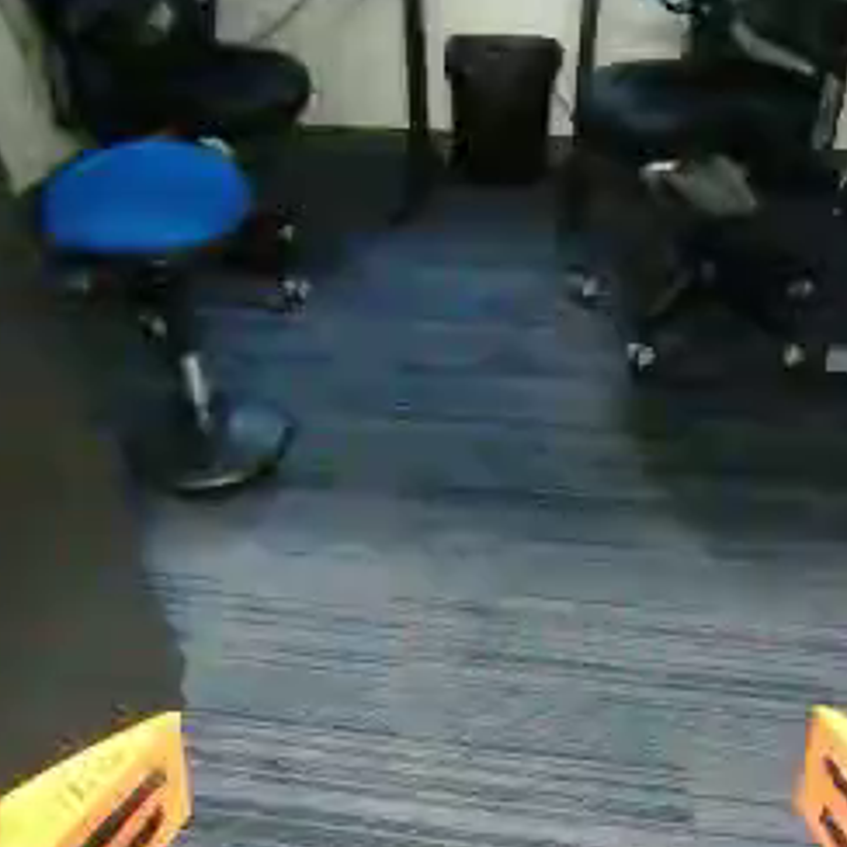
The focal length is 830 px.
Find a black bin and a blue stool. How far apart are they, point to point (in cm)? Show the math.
Black bin: pixel (501, 74), depth ~ 258.4 cm
Blue stool: pixel (140, 206), depth ~ 130.3 cm
Offset in the image plane ~ 111.2 cm
Depth offset = 258.4 - 130.3 = 128.1 cm
Straight-line distance = sqrt(offset in the image plane**2 + depth offset**2) = sqrt(111.2**2 + 128.1**2) = 169.6 cm
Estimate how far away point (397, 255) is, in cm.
242.1
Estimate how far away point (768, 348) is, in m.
2.025
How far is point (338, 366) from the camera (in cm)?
197.4
